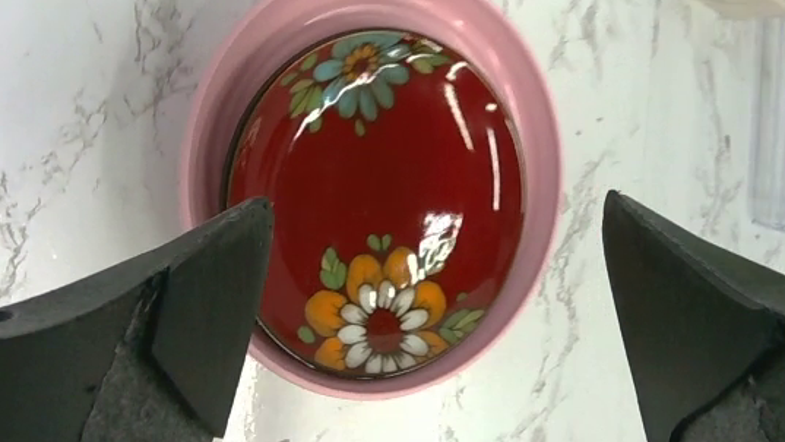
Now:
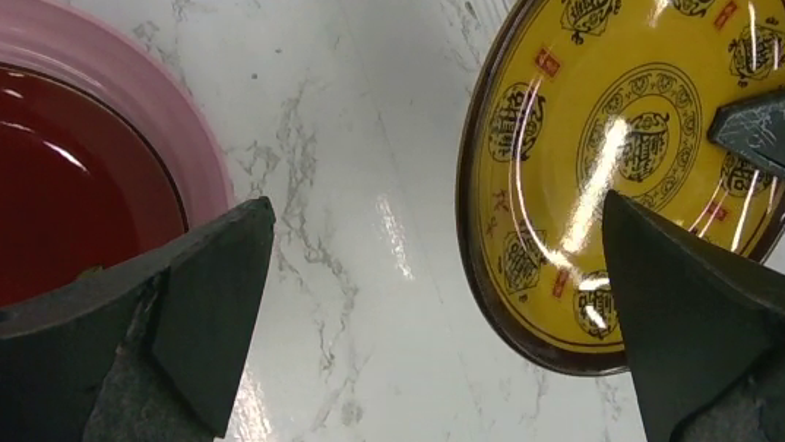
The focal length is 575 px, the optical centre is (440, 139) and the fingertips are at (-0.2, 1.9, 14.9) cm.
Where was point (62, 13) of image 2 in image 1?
[501, 28]
